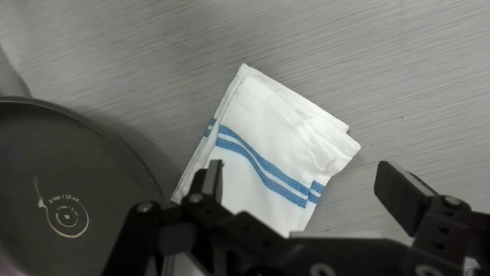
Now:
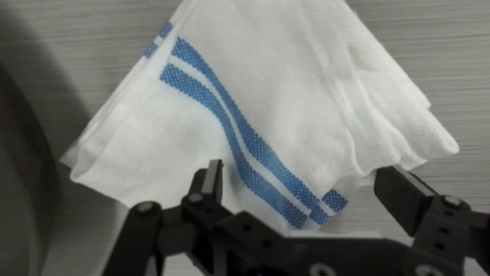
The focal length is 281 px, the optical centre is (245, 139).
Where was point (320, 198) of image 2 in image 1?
[309, 187]
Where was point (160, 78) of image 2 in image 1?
[215, 145]
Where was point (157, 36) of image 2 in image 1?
[209, 125]
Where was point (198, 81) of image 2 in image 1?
[233, 142]
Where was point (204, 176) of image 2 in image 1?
on the gripper
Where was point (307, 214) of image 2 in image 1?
[306, 199]
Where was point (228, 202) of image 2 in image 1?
[263, 202]
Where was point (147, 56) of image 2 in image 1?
[206, 136]
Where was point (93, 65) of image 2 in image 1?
[179, 146]
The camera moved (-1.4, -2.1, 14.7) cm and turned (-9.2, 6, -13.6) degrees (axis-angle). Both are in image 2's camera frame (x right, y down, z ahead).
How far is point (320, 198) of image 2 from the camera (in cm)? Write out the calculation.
Same point in image 1: (309, 187)
Lens distortion: small
Corrected for the turn = (309, 187) rotated by (9.2, -6, 13.6) degrees = (271, 151)
Shift in x = 271 - 320 = -49 px
Pixels from centre = 271 - 245 = 26 px
Depth = (focal length · move right - pixels from centre · move ahead) / shift = (281 · (-1.4) - 26 · 14.7) / (-49) = (-393.4 - 382.2) / (-49) = -775.6 / (-49) = 15.8 cm
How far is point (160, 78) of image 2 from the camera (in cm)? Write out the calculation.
Same point in image 1: (215, 145)
Lens distortion: small
Corrected for the turn = (215, 145) rotated by (9.2, -6, 13.6) degrees = (189, 89)
Shift in x = 189 - 160 = 29 px
Pixels from centre = 189 - 245 = -56 px
Depth = (focal length · move right - pixels from centre · move ahead) / shift = (281 · (-1.4) - (-56) · 14.7) / 29 = (-393.4 - (-823.2)) / 29 = 429.8 / 29 = 14.8 cm
